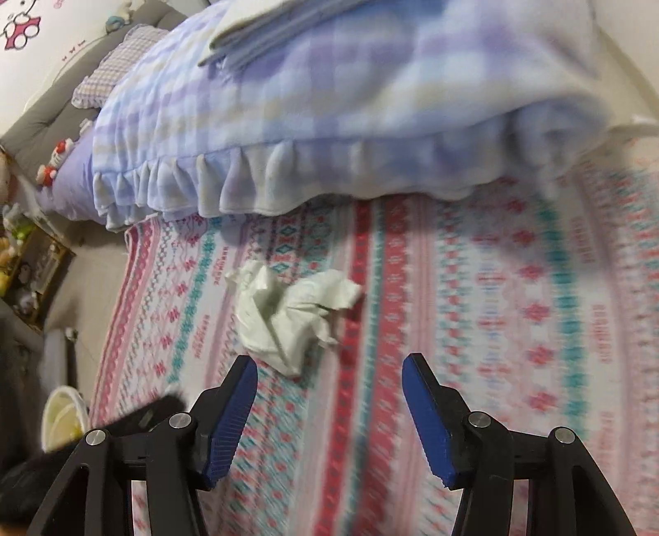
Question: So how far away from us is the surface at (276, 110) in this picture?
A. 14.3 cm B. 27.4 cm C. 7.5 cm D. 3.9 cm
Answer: A

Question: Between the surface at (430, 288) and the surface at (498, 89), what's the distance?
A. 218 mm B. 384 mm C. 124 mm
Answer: C

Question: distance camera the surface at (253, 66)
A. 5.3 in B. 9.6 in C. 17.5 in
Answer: A

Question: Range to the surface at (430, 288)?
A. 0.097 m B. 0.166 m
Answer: B

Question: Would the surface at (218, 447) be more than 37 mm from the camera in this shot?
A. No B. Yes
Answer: B

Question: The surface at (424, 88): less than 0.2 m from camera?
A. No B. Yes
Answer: B

